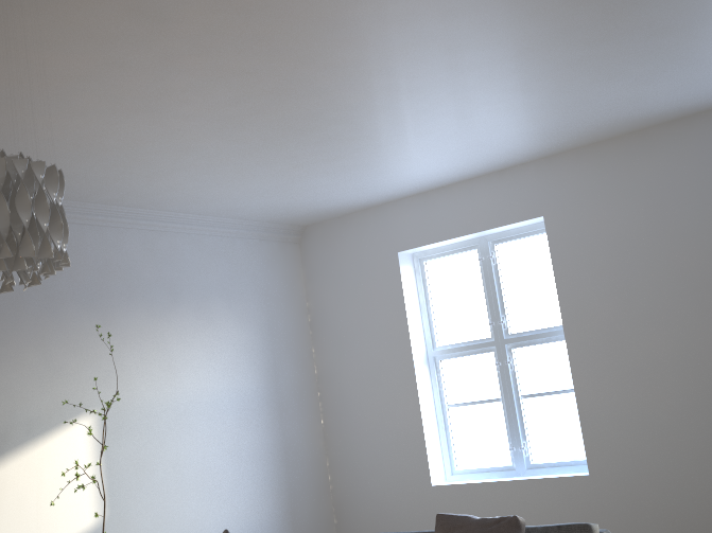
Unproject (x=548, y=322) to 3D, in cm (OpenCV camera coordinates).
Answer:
(134, 39, 659)

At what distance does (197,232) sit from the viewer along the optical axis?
672 cm

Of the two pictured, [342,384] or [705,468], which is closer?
[705,468]

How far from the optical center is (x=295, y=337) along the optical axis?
737cm

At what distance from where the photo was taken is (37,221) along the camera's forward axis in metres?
2.40

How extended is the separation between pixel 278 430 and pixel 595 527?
3.57m

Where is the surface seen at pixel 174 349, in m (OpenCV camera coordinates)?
(-1.22, 0.56, 6.35)

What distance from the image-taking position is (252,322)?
7011 millimetres

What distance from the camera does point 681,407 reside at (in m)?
5.78

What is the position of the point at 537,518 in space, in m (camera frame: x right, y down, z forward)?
(1.20, 1.67, 6.32)

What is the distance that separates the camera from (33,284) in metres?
2.42

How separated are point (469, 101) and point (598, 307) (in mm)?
1930

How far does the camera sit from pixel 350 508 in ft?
23.7

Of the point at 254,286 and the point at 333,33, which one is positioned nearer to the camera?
the point at 333,33

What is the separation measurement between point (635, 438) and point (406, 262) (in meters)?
2.11

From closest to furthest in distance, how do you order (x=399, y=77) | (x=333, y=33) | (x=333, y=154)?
(x=333, y=33)
(x=399, y=77)
(x=333, y=154)

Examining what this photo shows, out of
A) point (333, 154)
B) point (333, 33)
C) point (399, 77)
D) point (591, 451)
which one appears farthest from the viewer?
point (591, 451)

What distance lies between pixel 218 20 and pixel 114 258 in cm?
294

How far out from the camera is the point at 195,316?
21.5ft

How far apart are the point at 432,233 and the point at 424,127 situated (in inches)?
67.9

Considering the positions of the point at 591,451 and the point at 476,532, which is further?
the point at 591,451

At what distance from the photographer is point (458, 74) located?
4.45 metres

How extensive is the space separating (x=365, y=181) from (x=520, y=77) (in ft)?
6.24
